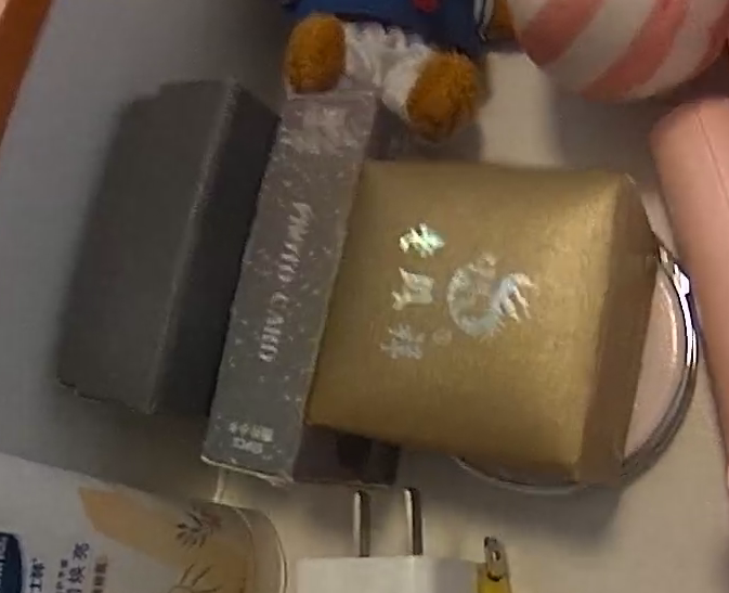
What's the 3D distance the Vaseline tube at (82, 588) to the photo card pack at (288, 285)?
[1] 80 millimetres
[2] 135 millimetres
1
Which one's nearer, the gold box at (485, 327) or the photo card pack at (288, 285)?
[1] the gold box
[2] the photo card pack
1
Measure how much further back pixel (85, 402) is relative to the Vaseline tube at (82, 588).
[1] 38 millimetres
[2] 25 millimetres
2
I'm wondering how far the gold box at (485, 327) is from pixel (258, 464).
[1] 122 millimetres
[2] 579 millimetres
[3] 56 millimetres
[4] 266 millimetres
3
Please estimate how far the grey box at (170, 240) lies from pixel (654, 526).
[1] 129 millimetres
[2] 282 millimetres
1
Estimate the distance from the camera to the grey box at (170, 240).
[1] 168 millimetres
[2] 364 millimetres
1
How far is pixel (708, 307) from where the picture was taken?
[1] 171 millimetres
[2] 368 millimetres
1
